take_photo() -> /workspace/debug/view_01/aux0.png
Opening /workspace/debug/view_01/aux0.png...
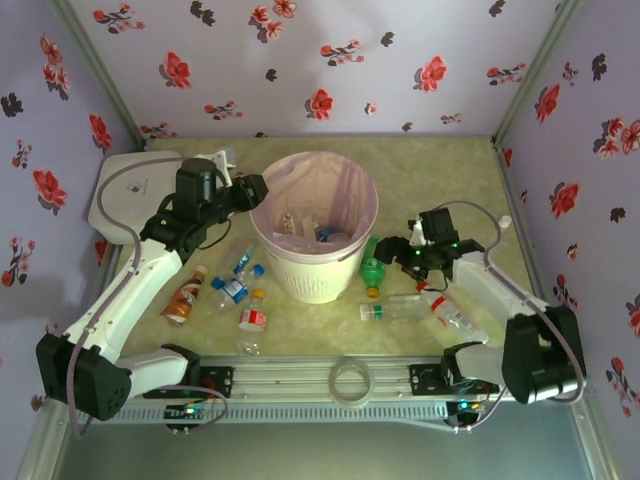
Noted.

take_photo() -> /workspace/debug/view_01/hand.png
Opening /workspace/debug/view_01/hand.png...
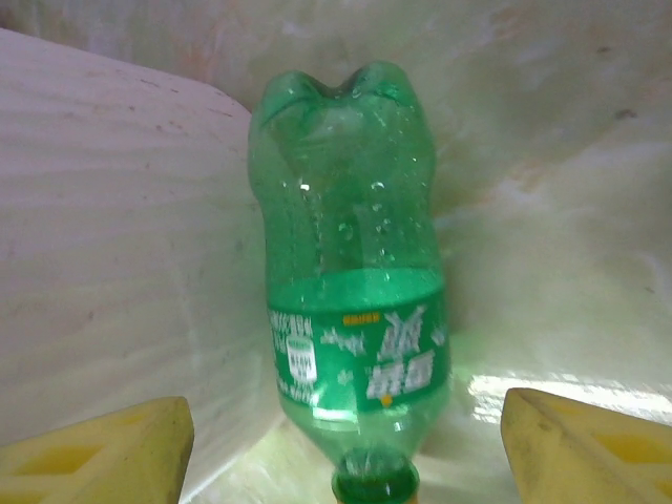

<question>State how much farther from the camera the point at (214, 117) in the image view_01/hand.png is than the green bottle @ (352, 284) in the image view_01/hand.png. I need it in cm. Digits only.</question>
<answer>5.3</answer>
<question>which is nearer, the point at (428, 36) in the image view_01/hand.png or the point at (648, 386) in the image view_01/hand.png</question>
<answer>point at (648, 386) in the image view_01/hand.png</answer>
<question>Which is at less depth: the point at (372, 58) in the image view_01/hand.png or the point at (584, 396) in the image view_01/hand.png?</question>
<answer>point at (584, 396) in the image view_01/hand.png</answer>
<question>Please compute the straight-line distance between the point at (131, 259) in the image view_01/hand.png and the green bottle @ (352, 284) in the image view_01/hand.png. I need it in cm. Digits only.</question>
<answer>6.3</answer>
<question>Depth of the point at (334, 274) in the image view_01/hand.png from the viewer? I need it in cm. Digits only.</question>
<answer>11.8</answer>
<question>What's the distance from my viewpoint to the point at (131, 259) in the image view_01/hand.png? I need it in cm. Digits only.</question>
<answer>11.6</answer>
